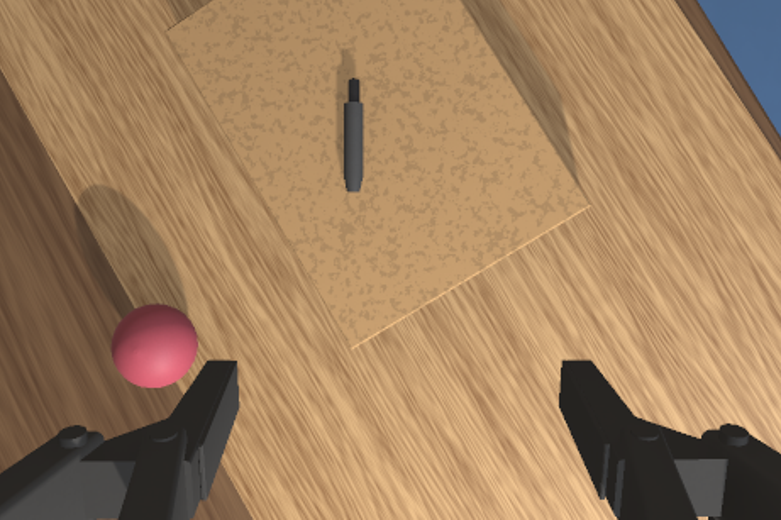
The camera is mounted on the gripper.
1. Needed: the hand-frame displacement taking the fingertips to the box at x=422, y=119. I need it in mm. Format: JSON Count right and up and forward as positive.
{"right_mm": 15, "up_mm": 28, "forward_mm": 199}
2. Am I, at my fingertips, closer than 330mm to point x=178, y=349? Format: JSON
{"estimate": true}
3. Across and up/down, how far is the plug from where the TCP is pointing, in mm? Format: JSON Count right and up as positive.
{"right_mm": -16, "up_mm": 21}
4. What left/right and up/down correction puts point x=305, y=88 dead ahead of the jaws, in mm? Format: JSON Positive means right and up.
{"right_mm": -38, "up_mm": 41}
